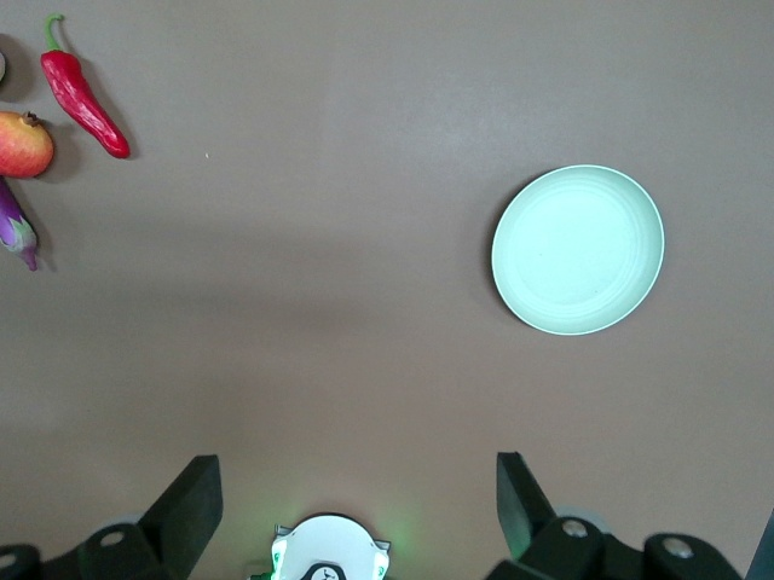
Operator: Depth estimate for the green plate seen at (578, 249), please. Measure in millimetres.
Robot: About 630 millimeters.
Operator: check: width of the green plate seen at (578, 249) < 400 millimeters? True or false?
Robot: True.
